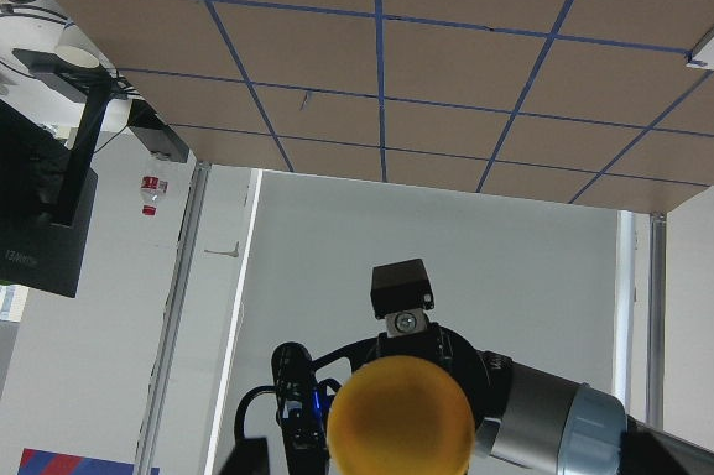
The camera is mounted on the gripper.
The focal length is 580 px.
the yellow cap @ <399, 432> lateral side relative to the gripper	left
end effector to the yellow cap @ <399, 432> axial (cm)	7
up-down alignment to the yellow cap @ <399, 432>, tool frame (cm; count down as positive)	3
